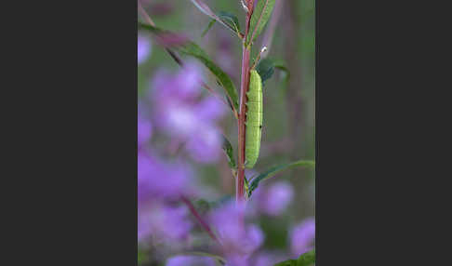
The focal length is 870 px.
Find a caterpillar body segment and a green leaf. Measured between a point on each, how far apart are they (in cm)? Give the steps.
Caterpillar body segment: pixel (253, 119), depth ≈ 57.1 cm
Green leaf: pixel (204, 59), depth ≈ 54.9 cm
Gap across the image ≈ 4.9 cm
Depth gap = 57.1 − 54.9 = 2.2 cm
Total distance = √(gap across the image² + depth gap²) = √(4.9² + 2.2²) = 5.4 cm
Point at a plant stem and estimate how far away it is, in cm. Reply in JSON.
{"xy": [243, 113], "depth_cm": 57.2}
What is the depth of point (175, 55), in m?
0.562
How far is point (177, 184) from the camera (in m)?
0.556
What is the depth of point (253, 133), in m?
0.572
